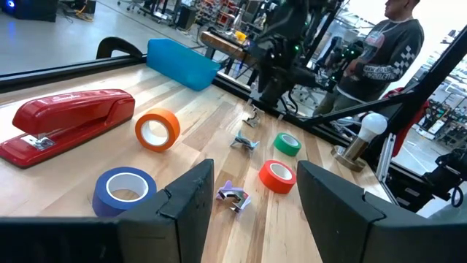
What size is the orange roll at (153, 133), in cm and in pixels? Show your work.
Real size ≈ 6.7 cm
Edge pixels: (141, 143), (175, 116)
Size in pixels = √((175 − 141)² + (143 − 116)²) = 43 px
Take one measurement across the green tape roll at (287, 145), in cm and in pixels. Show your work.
Real size ≈ 5.9 cm
Edge pixels: (277, 137), (298, 151)
Size in pixels = √((298 − 277)² + (151 − 137)²) = 25 px
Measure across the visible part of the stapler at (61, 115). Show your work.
Real size ≈ 6.8 cm
Edge pixels: (53, 96), (75, 146)
Size in pixels = √((75 − 53)² + (146 − 96)²) = 55 px
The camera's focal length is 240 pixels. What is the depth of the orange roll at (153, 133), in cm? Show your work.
Depth = focal length × real size ÷ size in pixels = 240 × 6.7 ÷ 43 = 37.4 cm
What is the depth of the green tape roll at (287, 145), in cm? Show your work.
Depth = focal length × real size ÷ size in pixels = 240 × 5.9 ÷ 25 = 56.6 cm
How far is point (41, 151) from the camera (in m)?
0.261
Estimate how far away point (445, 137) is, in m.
3.454
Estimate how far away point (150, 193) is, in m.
0.261
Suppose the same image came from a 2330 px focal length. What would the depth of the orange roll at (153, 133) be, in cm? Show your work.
Depth = focal length × real size ÷ size in pixels = 2330 × 6.7 ÷ 43 = 363.0 cm
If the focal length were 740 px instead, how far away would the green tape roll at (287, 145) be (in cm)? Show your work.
Depth = focal length × real size ÷ size in pixels = 740 × 5.9 ÷ 25 = 174.6 cm
